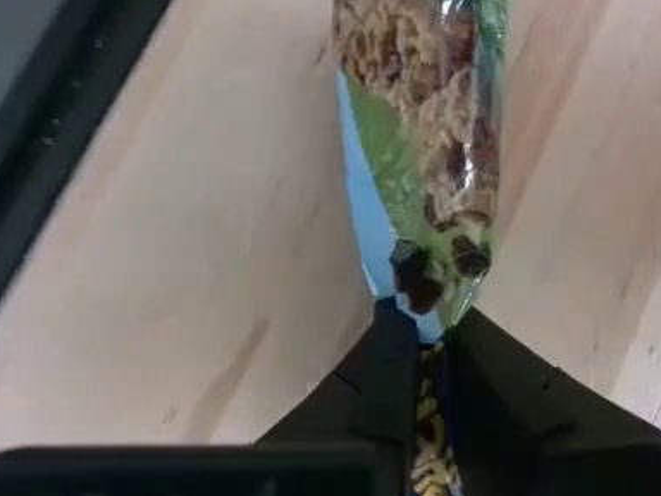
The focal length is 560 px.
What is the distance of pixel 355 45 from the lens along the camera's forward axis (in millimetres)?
97

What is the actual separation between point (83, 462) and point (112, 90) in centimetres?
10.6

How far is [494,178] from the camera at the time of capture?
93 mm

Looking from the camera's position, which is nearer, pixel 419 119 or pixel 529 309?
pixel 419 119

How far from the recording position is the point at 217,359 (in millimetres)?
128

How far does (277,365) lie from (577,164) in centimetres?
8.9

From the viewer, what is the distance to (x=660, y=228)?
14.0 centimetres

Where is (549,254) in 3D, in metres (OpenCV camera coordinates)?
(0.055, 0.001, 0.137)

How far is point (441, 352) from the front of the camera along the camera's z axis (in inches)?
3.69

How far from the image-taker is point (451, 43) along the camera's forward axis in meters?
0.090

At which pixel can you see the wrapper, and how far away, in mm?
(426, 279), 93 mm

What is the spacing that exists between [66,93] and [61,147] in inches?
0.46

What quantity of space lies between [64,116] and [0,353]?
0.051 m

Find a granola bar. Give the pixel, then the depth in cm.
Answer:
[415, 133], 9.2 cm

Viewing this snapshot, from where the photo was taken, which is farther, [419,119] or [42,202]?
[42,202]

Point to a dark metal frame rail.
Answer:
(2, 186)

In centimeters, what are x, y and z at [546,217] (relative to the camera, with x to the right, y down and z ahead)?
(5.4, -0.8, 13.7)

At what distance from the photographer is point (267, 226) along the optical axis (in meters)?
0.129

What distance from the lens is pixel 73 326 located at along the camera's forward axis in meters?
0.125
